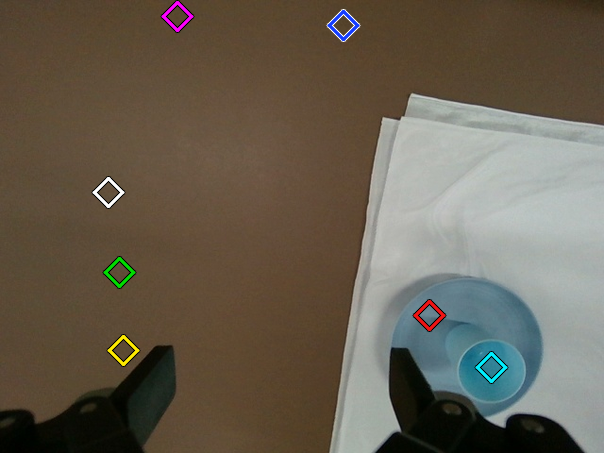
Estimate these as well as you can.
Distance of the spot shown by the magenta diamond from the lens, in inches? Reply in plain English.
Its depth is about 20 inches.
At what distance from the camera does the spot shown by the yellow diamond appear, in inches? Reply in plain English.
It's roughly 22 inches from the lens.
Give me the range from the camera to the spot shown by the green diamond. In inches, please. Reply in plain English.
Somewhere near 21 inches.
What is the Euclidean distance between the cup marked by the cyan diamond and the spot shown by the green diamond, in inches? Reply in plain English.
They're about 21 inches apart.
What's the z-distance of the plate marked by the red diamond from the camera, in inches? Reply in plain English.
About 20 inches from the camera.
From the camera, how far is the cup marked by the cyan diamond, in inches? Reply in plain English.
Close to 18 inches.
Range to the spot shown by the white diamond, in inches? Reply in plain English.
Close to 21 inches.
